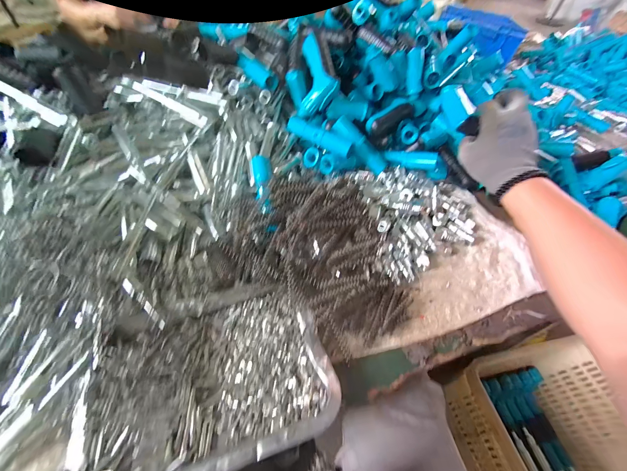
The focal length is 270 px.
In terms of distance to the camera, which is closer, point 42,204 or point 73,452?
point 73,452

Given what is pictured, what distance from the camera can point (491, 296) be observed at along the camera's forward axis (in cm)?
41.5

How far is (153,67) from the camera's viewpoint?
46.6cm

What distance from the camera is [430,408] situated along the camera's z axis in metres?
0.401

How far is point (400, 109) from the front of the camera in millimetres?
531

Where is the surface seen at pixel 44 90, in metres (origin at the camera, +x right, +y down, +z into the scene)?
(-0.400, -0.215, 0.403)

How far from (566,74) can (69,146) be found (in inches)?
62.54

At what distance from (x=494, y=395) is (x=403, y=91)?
844mm

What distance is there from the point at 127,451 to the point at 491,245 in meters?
0.570

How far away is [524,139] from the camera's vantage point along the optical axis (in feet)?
1.237

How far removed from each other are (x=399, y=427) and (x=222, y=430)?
24.2 centimetres

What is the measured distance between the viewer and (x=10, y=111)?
15.49 inches

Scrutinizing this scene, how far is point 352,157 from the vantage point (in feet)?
1.599

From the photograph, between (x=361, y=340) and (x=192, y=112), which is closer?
(x=361, y=340)

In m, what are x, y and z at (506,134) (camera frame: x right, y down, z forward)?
(0.265, -0.139, 0.372)

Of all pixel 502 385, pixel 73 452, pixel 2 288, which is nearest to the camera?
pixel 73 452

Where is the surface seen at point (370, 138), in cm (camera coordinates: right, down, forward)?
(11.0, -18.8, 52.6)

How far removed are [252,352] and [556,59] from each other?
164.7cm

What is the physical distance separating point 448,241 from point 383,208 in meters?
0.127

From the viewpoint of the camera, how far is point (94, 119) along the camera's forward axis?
0.409 m

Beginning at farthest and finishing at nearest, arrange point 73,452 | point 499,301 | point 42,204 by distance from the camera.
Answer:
1. point 499,301
2. point 42,204
3. point 73,452

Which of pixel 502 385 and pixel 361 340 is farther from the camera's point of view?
pixel 502 385

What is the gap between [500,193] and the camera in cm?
36.9
